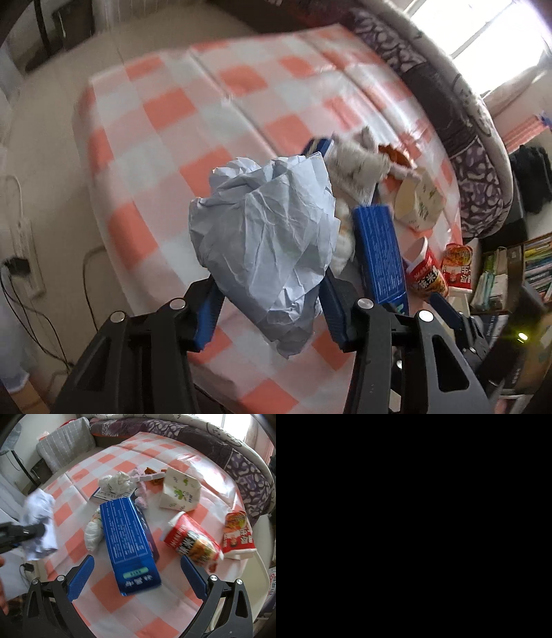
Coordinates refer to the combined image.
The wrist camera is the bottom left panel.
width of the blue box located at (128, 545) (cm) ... 5.8
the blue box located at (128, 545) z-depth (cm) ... 14.4
